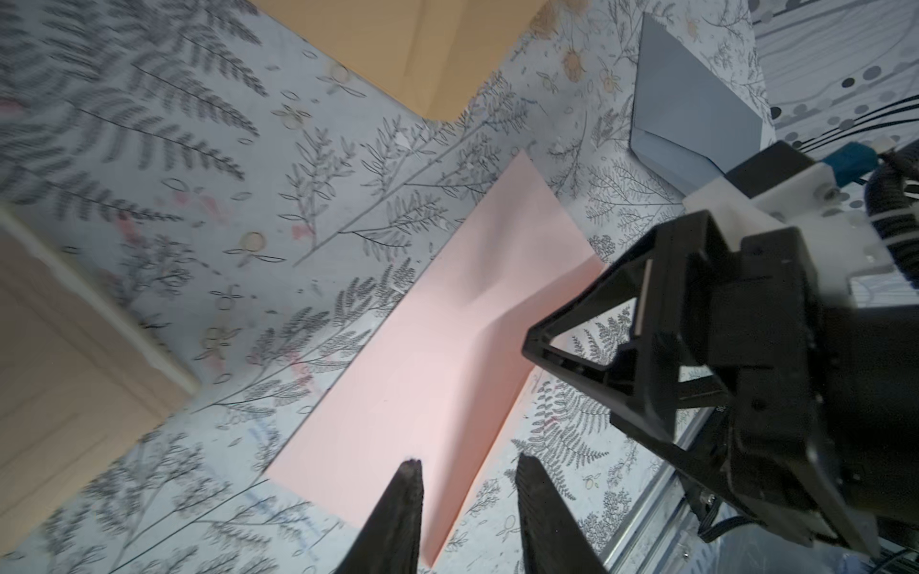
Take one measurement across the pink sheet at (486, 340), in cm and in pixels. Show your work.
Physical span ~ 22.0 cm
Endpoints: (346, 521), (576, 227)
Apparent span = sqrt((576 - 346)**2 + (521 - 227)**2) = 373 px
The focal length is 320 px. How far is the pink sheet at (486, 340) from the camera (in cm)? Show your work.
Depth = focal length * physical span / apparent span = 320 * 22.0 / 373 = 18.9 cm
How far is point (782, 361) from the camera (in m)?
0.083
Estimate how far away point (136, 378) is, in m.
0.125
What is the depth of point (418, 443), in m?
0.182
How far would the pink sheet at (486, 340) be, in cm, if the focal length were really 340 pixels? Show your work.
Depth = focal length * physical span / apparent span = 340 * 22.0 / 373 = 20.1 cm
